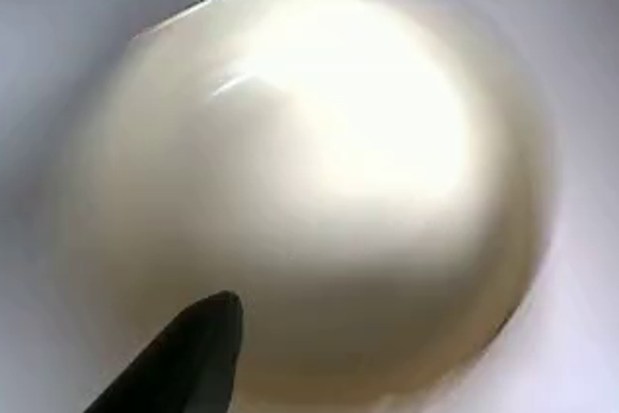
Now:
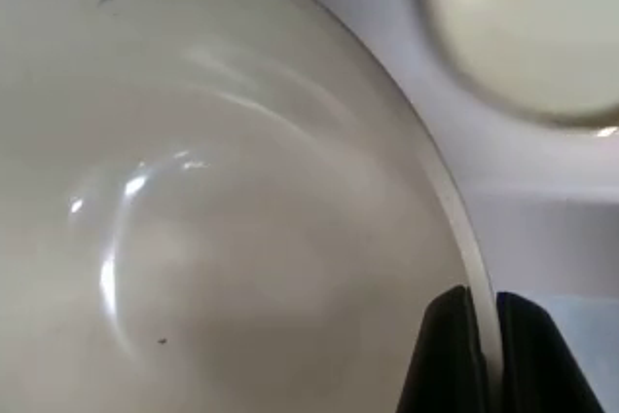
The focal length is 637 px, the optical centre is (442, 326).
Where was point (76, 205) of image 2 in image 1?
out of view
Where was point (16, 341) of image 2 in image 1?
out of view
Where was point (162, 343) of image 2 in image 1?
out of view
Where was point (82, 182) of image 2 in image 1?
out of view
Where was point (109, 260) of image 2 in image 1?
out of view
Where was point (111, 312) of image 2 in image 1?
out of view
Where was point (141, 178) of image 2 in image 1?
out of view
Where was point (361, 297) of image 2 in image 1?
out of view
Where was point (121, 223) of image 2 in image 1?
out of view
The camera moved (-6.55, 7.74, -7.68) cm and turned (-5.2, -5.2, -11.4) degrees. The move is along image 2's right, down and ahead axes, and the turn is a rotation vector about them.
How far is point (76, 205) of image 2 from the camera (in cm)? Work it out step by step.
Same point in image 1: out of view, so can't triangulate
Estimated depth ≈ 16.8 cm
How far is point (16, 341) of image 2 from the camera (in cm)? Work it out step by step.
Same point in image 1: out of view, so can't triangulate
Estimated depth ≈ 16.6 cm
